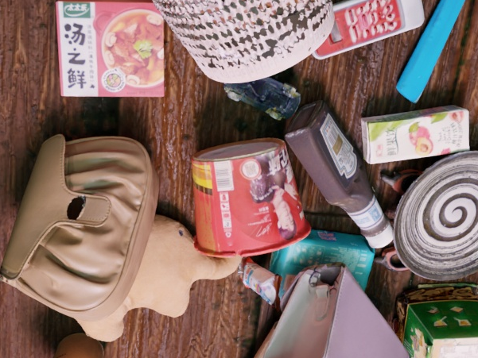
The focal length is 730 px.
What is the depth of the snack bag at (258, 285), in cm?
89.5
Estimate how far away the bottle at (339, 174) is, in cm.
86.8
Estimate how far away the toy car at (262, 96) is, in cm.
83.9
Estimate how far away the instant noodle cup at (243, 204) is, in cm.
83.4
